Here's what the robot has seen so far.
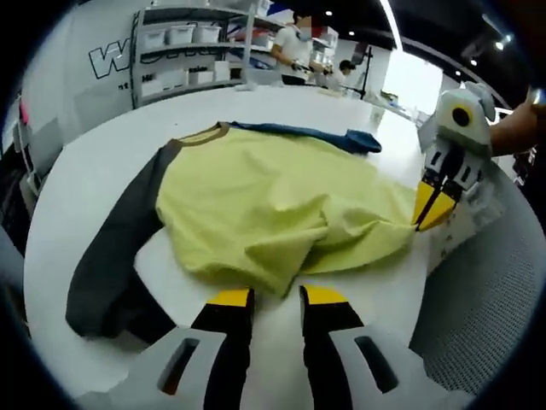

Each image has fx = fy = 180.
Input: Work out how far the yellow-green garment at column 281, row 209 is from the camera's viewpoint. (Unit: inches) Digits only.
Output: 6.6
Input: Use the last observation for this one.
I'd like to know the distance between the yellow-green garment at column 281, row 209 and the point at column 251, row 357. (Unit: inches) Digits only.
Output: 5.1
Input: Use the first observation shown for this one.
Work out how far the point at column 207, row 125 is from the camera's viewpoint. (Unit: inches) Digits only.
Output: 15.4
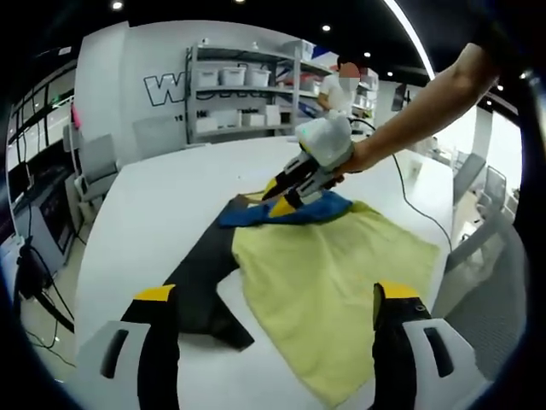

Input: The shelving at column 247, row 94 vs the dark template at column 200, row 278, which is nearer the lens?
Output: dark template
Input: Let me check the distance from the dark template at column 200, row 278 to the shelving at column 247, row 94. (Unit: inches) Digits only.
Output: 118.3
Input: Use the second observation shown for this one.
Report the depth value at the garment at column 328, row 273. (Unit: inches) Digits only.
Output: 9.8
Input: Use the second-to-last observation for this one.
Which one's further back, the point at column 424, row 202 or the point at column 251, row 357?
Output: point at column 424, row 202
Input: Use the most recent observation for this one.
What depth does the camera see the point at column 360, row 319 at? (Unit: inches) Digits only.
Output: 7.1
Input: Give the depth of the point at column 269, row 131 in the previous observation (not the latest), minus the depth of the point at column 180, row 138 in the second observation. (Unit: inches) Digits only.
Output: -39.1
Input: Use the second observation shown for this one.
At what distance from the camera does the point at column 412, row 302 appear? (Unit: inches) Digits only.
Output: 2.5
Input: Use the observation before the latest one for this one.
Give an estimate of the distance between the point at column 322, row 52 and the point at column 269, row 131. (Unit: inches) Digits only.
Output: 170.7
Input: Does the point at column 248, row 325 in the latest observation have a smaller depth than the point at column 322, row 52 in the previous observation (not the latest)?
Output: Yep.
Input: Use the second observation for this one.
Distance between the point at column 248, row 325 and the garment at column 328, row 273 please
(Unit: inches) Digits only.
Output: 5.4
